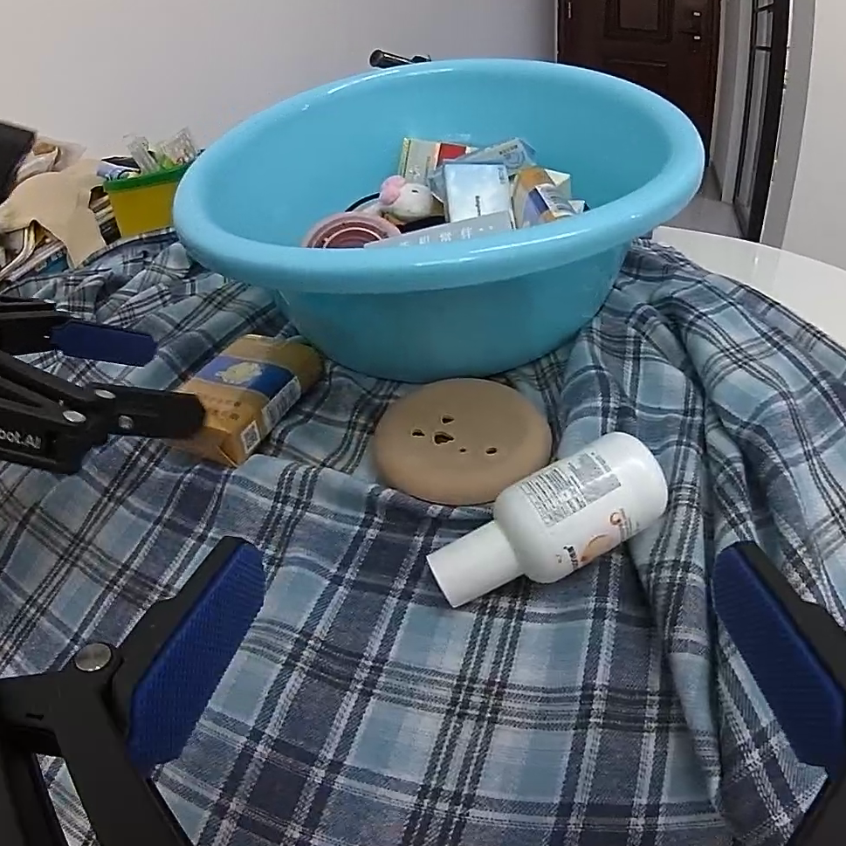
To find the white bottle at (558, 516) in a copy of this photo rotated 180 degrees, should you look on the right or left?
left
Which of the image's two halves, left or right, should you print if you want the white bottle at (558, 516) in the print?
right
